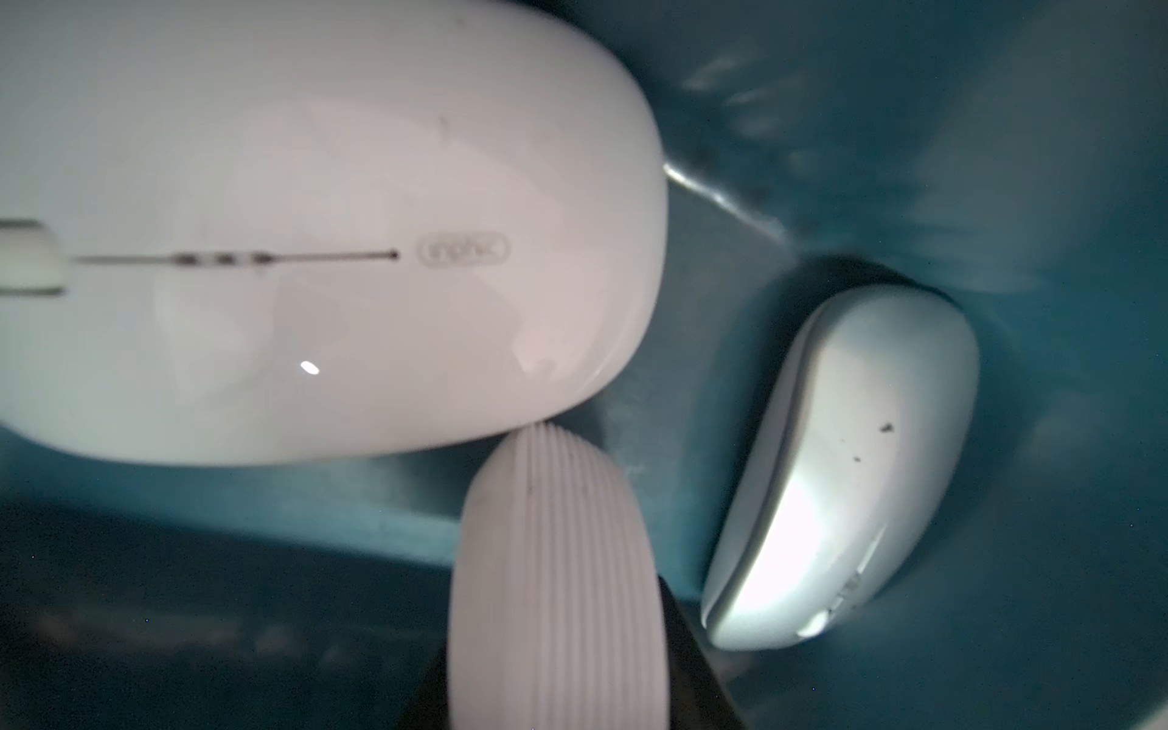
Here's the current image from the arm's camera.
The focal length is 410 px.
Before I go further, how long is the large white mouse @ <870, 409>? [m] Round it. Just the number.

0.10

Estimate the large white mouse @ <870, 409>'s real width, not how big it looks in the image. [m] Round it. Just the number.

0.05

